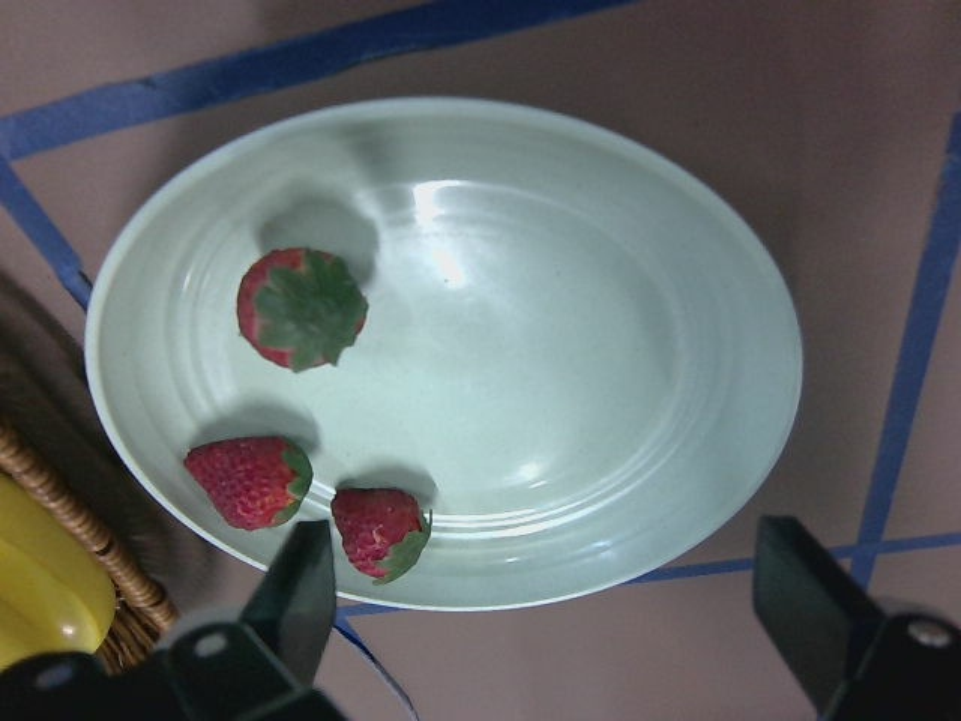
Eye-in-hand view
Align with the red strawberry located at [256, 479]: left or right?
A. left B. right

A.

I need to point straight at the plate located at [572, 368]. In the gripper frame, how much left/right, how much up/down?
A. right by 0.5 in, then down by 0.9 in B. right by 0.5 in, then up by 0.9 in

B.

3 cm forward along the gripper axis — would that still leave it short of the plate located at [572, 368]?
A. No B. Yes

B.

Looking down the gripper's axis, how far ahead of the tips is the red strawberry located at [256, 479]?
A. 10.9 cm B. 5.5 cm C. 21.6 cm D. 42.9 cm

B.

